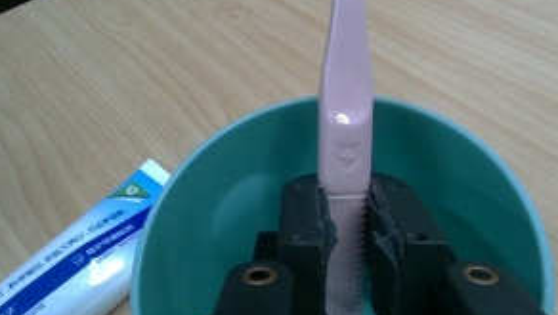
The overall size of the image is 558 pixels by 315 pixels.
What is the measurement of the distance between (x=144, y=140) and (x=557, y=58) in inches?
10.28

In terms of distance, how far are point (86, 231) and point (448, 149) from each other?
0.537ft

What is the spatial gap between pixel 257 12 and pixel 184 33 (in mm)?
57

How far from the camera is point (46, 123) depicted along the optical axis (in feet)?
0.926

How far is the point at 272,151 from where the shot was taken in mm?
122

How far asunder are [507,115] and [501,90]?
0.067ft

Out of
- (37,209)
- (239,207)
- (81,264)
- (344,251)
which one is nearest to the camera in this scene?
(344,251)

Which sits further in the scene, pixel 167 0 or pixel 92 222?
pixel 167 0

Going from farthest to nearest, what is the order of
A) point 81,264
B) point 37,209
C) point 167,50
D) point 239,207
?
point 167,50
point 37,209
point 81,264
point 239,207

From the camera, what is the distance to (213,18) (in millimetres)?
332

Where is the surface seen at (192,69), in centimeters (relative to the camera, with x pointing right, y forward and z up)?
(-5.9, 29.6, 6.0)

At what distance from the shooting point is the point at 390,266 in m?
0.076

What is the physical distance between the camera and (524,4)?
11.45 inches

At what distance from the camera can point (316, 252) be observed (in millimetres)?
73

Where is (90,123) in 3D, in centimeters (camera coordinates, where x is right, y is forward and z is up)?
(-12.0, 27.6, 2.1)

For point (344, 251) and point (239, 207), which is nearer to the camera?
point (344, 251)

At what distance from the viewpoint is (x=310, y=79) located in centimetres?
27.1

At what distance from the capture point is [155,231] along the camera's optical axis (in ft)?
0.319

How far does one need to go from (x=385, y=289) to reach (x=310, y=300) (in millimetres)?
16

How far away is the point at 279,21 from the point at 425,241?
0.894ft

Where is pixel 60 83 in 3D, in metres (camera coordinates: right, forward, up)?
(-0.154, 0.308, 0.052)

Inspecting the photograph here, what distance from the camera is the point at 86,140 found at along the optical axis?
0.266 meters

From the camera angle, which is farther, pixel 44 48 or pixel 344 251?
pixel 44 48
